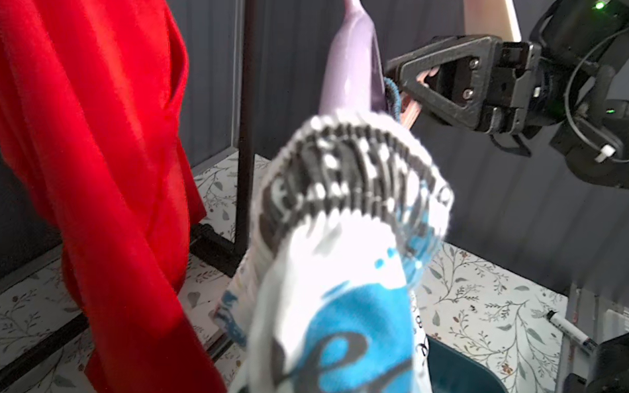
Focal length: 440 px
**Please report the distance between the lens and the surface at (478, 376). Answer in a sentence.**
It's about 53.6 centimetres away.

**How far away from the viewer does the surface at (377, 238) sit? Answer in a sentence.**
It's 8.6 centimetres away.

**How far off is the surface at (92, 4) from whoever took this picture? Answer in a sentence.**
It's about 16.6 centimetres away.

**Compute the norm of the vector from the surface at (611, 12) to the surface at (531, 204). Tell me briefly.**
Just about 45.7 centimetres.

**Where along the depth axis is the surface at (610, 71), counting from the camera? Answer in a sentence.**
Its depth is about 37.5 centimetres.

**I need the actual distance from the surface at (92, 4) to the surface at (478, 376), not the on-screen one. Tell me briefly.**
Around 54.0 centimetres.

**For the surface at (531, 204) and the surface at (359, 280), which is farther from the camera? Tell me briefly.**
Farther: the surface at (531, 204)

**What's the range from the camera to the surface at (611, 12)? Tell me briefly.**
35.8 centimetres or so.

